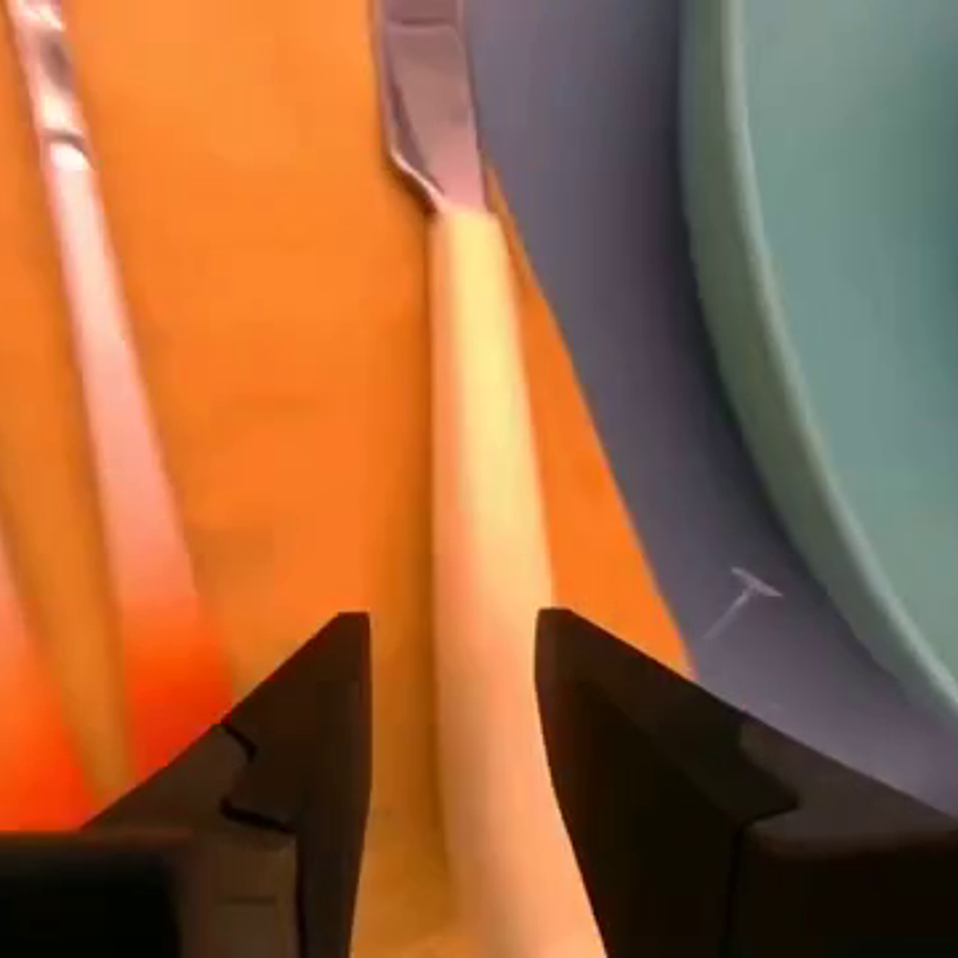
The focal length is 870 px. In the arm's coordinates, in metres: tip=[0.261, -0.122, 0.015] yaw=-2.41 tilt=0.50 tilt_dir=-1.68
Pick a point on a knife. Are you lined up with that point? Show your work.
Knife: at (472, 480)
Where the gripper would land: (406, 622)
Error right in the image ≈ 0.008 m
Error up in the image ≈ 0.020 m
Image right, in the arm's axes = (cos(yaw), sin(yaw)) = (cos(-2.41), sin(-2.41)) = (-0.744, -0.668)
Image up, in the arm's axes = (-sin(yaw), cos(yaw)) = (0.668, -0.744)
Move = error right × image right + error up × image up = 0.008 × (-0.744, -0.668) + 0.020 × (0.668, -0.744) = (0.007, -0.020) m
Target = tip + move = (0.261, -0.122) + (0.007, -0.020) = (0.268, -0.142) m
Distance to move = √(0.007² + (-0.020)²) = 0.021 m
Lined up (within 0.02 m)? 0.021 ≥ 0.02, so no
